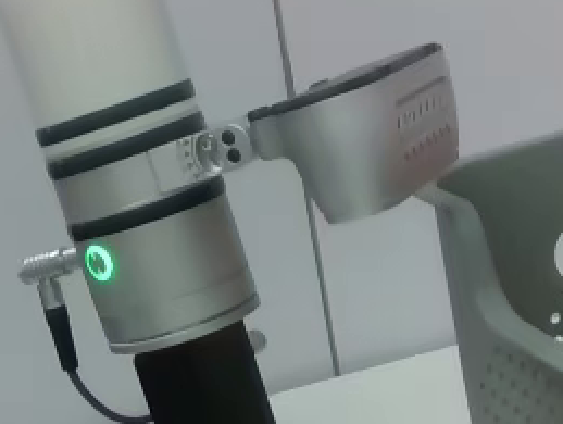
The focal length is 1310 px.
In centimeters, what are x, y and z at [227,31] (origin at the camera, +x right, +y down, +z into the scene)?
(-3.5, -11.4, 84.8)

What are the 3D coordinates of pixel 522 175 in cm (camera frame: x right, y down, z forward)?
(9.7, -1.4, 55.2)

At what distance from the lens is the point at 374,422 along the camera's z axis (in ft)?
2.65

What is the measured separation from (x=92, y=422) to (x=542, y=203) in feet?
1.34

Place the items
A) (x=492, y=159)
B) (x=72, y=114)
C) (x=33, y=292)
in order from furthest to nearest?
(x=33, y=292) → (x=492, y=159) → (x=72, y=114)

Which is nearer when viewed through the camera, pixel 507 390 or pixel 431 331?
pixel 507 390

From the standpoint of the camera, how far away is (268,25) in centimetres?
85.5

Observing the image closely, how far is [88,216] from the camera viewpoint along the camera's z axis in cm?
44.3

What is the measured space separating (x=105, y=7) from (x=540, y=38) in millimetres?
526

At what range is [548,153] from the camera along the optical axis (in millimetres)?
557

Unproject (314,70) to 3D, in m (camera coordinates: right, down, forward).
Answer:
(0.020, -0.091, 0.869)

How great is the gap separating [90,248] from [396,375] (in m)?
0.47

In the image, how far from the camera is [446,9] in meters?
0.89

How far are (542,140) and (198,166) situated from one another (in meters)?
0.17

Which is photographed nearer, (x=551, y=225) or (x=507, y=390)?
(x=507, y=390)

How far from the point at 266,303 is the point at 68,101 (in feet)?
1.52

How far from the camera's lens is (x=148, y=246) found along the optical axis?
439 mm

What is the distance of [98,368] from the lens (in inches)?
33.83

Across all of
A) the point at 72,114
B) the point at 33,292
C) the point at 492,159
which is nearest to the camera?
the point at 72,114

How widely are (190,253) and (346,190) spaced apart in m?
0.06

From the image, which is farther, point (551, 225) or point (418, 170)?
point (551, 225)

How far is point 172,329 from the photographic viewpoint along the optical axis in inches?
17.37

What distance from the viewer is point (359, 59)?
34.49 inches
